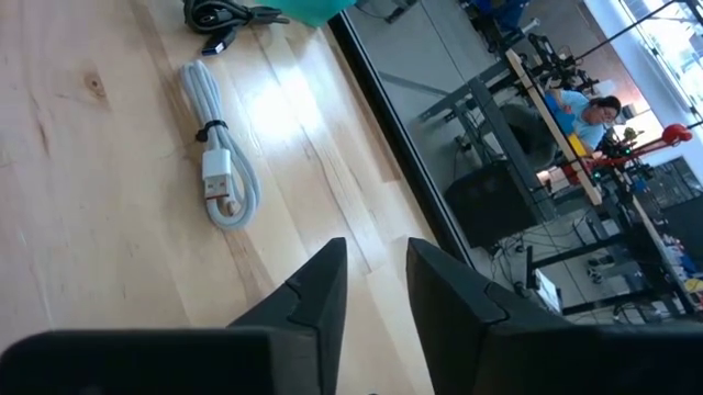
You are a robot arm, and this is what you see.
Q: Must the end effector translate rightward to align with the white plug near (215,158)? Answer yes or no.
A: No.
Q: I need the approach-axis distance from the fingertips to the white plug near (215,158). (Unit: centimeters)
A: Along where the gripper points, the separation between its tips and the white plug near (215,158) is 9.0 centimetres.
